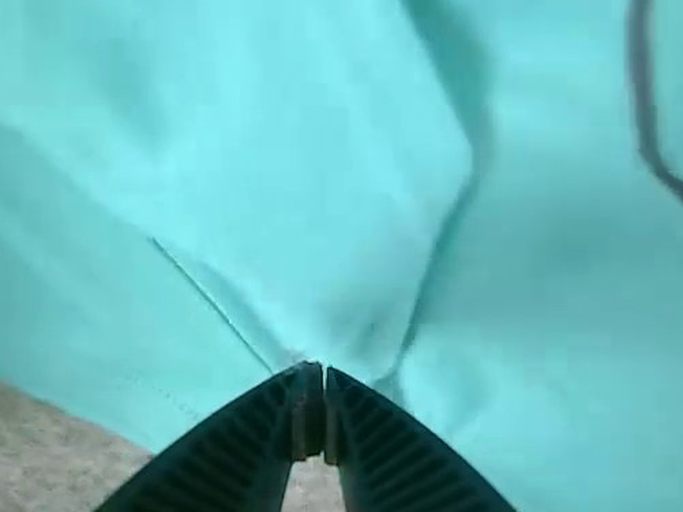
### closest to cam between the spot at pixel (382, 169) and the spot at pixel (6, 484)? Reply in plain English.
Measured from the camera, the closer of the spot at pixel (382, 169) and the spot at pixel (6, 484) is the spot at pixel (382, 169).

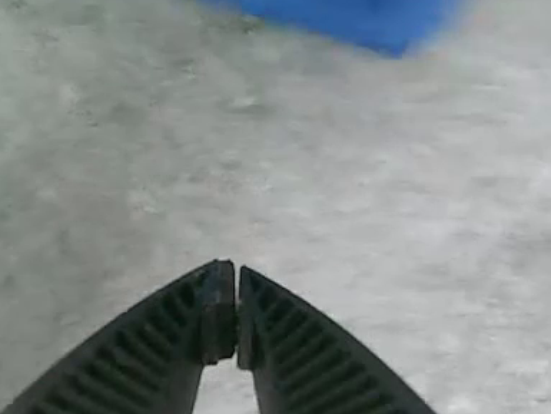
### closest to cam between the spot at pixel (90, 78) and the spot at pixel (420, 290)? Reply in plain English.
Measured from the camera, the closer of the spot at pixel (90, 78) and the spot at pixel (420, 290) is the spot at pixel (90, 78).

